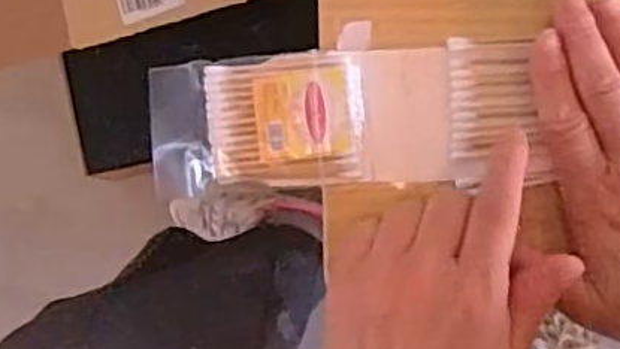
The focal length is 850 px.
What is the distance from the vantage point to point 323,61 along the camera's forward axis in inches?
16.56

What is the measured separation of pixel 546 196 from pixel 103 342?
1.002 feet

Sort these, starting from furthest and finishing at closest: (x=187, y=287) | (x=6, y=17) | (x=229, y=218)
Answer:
1. (x=6, y=17)
2. (x=229, y=218)
3. (x=187, y=287)

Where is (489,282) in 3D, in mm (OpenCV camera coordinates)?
(76, 46, 354)

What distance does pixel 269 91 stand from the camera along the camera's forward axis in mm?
422

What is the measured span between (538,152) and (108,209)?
2.940ft

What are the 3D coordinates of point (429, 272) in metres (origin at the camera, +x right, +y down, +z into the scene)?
(0.052, 0.042, 0.365)

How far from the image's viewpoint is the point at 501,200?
14.59 inches

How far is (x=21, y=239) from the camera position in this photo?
1.23 meters

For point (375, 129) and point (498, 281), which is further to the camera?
point (375, 129)

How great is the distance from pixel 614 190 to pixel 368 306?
0.12 metres

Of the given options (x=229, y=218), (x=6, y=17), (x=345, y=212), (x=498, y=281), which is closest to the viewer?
(x=498, y=281)

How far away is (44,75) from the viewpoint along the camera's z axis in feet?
3.85

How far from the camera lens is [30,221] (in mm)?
1225

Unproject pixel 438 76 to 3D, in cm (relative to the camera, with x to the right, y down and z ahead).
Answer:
(6.3, -4.8, 41.6)

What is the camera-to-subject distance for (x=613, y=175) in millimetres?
381

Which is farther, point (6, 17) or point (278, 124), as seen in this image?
point (6, 17)

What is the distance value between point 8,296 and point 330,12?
3.109 ft

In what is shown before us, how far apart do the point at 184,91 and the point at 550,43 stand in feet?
0.60

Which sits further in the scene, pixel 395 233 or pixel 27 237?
pixel 27 237

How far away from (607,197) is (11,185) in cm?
101.3

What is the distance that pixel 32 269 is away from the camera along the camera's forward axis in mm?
1226

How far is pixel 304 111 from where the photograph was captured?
41.8 cm
